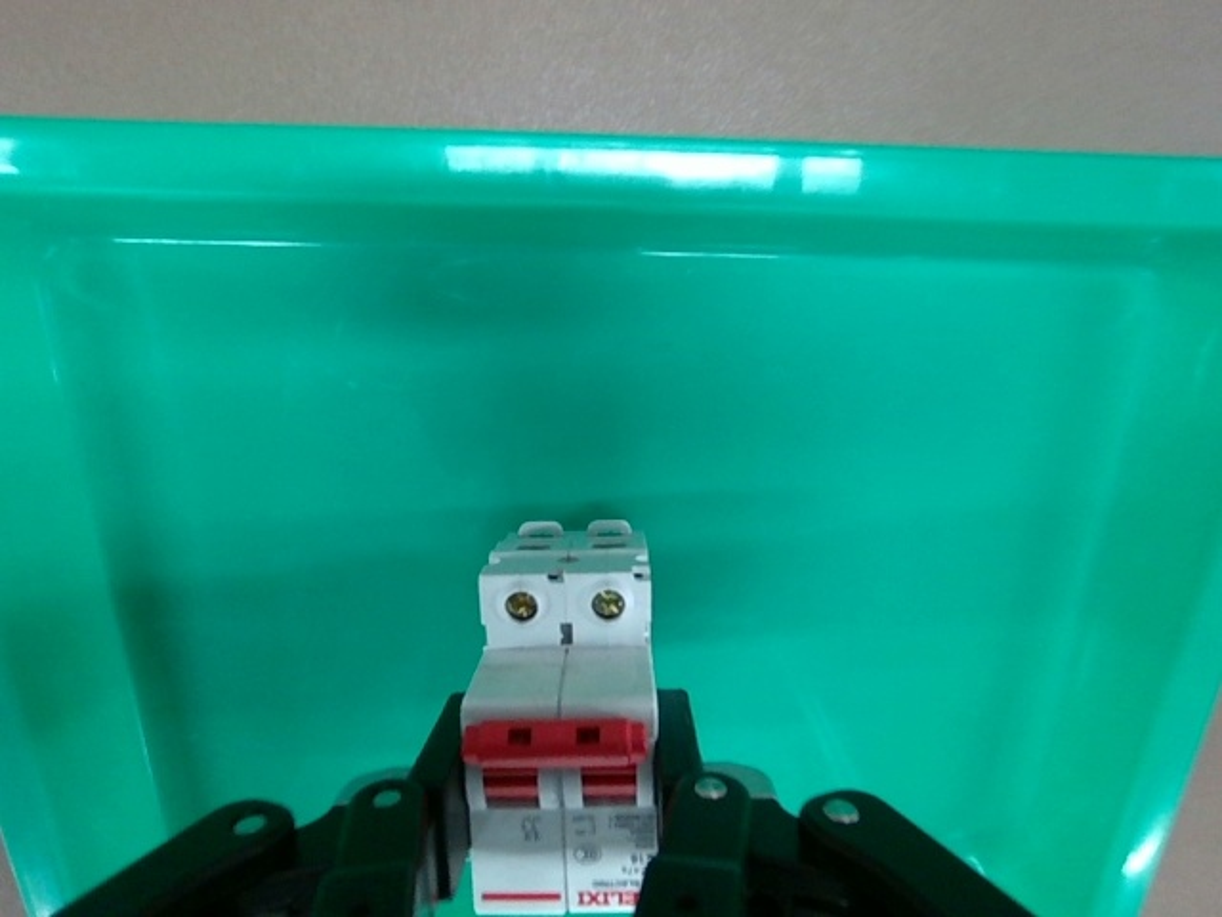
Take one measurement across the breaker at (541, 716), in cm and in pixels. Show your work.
True size ≈ 3.7 cm
Edges: (461, 718), (657, 715)
Apparent size = √((657 − 461)² + (718 − 715)²) = 196 px
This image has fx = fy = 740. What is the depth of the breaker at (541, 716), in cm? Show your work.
Depth = focal length × true size ÷ apparent size = 740 × 3.7 ÷ 196 = 14.0 cm
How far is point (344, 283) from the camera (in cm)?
18.3
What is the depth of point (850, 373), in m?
0.20
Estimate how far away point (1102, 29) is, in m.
0.17
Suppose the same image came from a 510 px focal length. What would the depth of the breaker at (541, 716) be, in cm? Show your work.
Depth = focal length × true size ÷ apparent size = 510 × 3.7 ÷ 196 = 9.6 cm
